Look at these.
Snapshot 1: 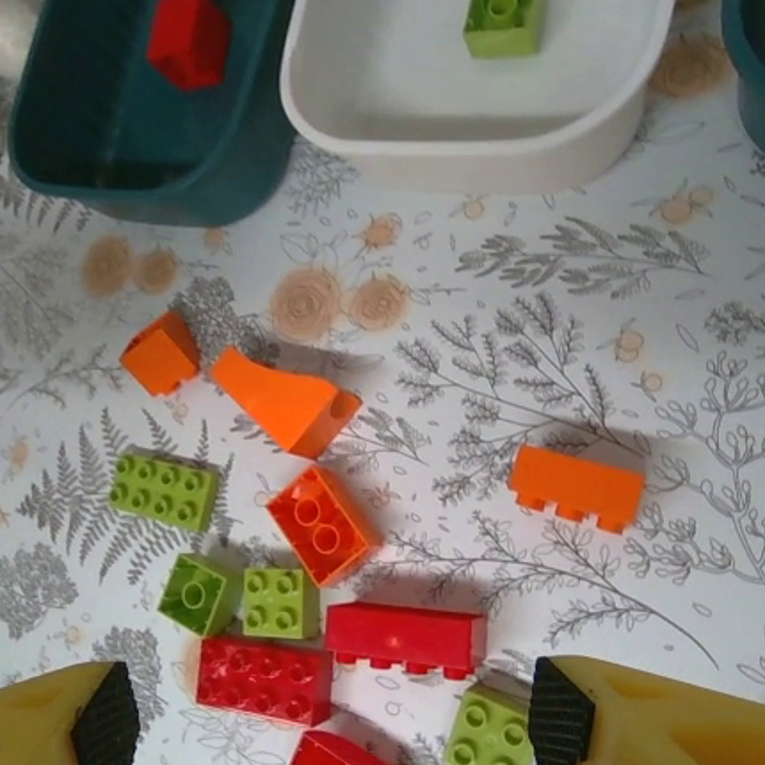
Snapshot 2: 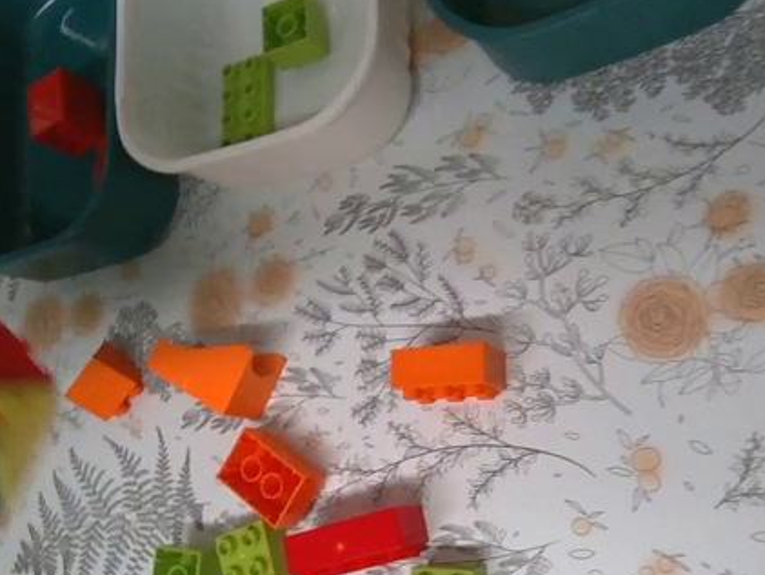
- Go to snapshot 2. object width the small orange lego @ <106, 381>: 3 cm
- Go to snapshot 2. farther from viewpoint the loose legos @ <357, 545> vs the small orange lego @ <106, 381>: the small orange lego
